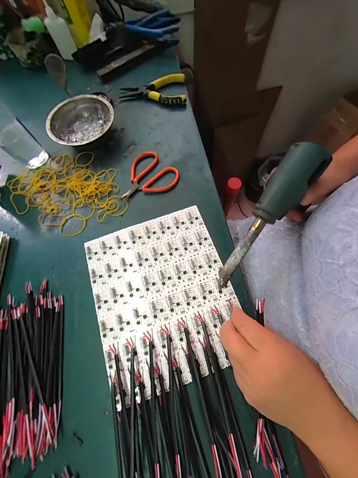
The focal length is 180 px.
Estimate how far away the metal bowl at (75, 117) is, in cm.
35.7
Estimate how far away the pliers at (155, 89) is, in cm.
39.2
